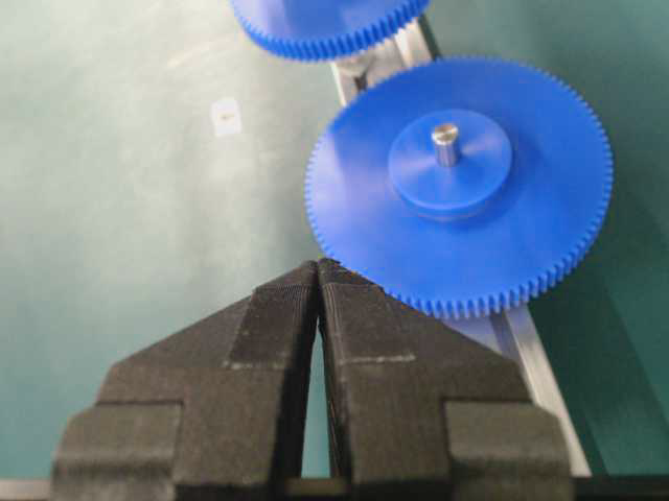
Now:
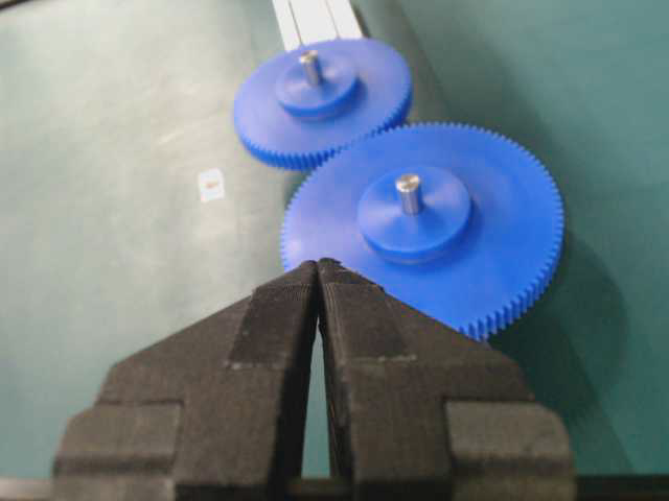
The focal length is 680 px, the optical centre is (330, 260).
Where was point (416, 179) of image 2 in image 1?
[454, 129]
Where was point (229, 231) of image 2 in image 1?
[247, 169]
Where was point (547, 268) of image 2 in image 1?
[593, 230]
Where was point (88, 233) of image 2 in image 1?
[98, 169]
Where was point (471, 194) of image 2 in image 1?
[512, 143]
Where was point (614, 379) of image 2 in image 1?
[655, 342]
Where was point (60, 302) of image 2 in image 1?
[74, 244]
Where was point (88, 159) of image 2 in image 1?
[93, 84]
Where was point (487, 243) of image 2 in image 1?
[529, 200]
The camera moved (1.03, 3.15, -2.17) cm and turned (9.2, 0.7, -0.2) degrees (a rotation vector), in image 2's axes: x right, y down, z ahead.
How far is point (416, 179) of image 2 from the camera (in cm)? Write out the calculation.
In image 1: (454, 129)
Lens distortion: small
Corrected for the turn = (454, 129) rotated by (-9.2, -0.7, 0.2) degrees = (444, 240)
Shift in y = 240 − 179 = 61 px
Pixels from centre = 240 − 260 = -20 px
Depth = (focal length × move down − pixels from centre × move ahead) ÷ shift = (680 × 3.15 − (-20) × (-2.17)) ÷ 61 = (2142 − 43.4) ÷ 61 = 2098.6 ÷ 61 = 34.4 cm
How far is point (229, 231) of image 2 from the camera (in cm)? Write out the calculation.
In image 1: (247, 169)
Lens distortion: small
Corrected for the turn = (247, 169) rotated by (-9.2, -0.7, 0.2) degrees = (239, 278)
Shift in y = 278 − 231 = 47 px
Pixels from centre = 278 − 260 = 18 px
Depth = (focal length × move down − pixels from centre × move ahead) ÷ shift = (680 × 3.15 − 18 × (-2.17)) ÷ 47 = (2142 − (-39.06)) ÷ 47 = 2181.06 ÷ 47 = 46.4 cm
